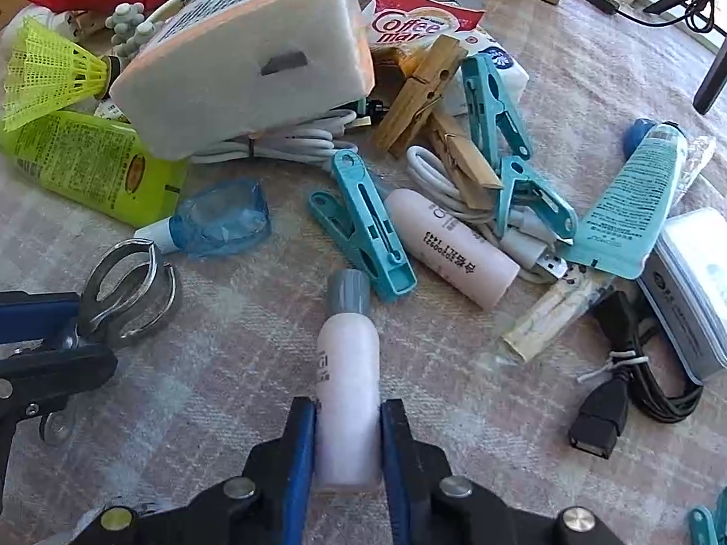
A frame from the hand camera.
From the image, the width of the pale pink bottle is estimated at 1.9 cm.
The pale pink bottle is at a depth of 11.6 cm.
